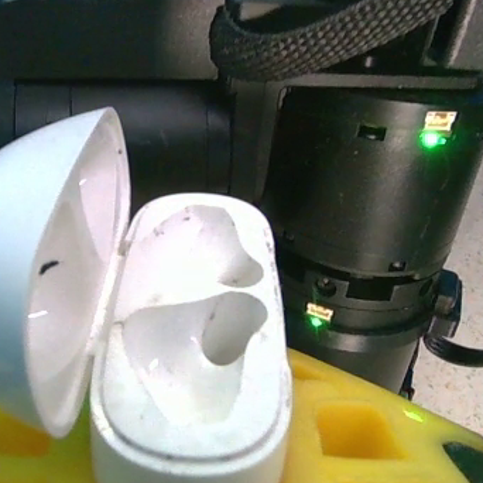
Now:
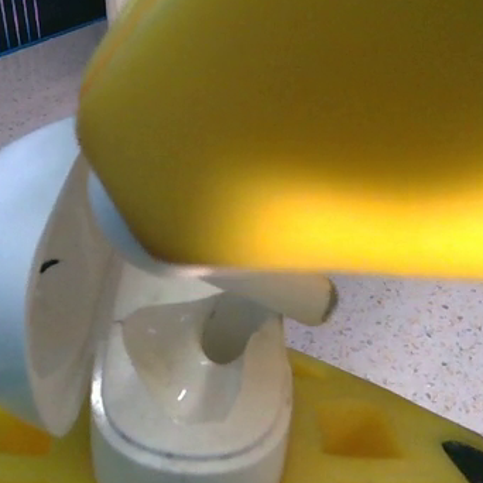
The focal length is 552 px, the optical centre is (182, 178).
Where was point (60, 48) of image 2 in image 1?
hidden
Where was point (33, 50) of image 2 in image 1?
hidden
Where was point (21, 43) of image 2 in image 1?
hidden
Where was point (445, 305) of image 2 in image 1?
out of view
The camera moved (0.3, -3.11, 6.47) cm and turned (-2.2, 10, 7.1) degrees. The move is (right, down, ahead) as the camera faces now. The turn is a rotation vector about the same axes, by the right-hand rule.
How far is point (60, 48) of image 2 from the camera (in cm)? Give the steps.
Same point in image 1: hidden, so can't triangulate
Depth ~ 70.7 cm
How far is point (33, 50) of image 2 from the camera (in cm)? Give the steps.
Same point in image 1: hidden, so can't triangulate
Depth ~ 69.9 cm
